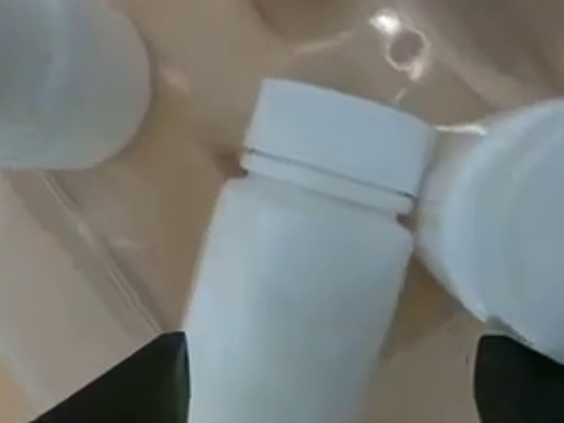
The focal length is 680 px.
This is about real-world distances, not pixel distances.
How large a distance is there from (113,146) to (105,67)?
0.092 ft

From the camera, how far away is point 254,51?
16.3 centimetres

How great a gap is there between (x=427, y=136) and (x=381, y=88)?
0.034m

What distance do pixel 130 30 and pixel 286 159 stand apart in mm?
54

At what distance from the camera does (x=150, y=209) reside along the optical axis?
167 millimetres

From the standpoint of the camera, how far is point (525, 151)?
84mm

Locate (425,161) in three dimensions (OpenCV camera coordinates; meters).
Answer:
(0.027, -0.009, 0.130)

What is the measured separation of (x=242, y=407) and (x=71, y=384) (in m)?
0.066

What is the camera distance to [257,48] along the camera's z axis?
0.534 ft

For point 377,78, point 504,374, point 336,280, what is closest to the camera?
point 504,374

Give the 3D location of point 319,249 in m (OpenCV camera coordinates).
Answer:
(0.007, 0.007, 0.123)

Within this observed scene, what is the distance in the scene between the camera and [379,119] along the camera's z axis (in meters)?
0.129

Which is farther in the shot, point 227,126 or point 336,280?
point 227,126

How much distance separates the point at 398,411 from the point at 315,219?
71 millimetres

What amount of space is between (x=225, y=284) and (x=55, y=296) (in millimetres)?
62

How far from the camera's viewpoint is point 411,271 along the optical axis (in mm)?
166

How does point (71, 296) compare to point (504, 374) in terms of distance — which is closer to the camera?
point (504, 374)

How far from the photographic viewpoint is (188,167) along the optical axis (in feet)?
0.543

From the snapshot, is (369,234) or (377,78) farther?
(377,78)

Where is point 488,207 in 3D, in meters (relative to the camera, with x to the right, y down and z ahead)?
(0.026, 0.000, 0.087)

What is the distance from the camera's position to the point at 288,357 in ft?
0.413

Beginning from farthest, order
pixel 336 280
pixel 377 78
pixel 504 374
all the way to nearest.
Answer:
pixel 377 78, pixel 336 280, pixel 504 374

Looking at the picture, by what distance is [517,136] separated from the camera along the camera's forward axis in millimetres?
88
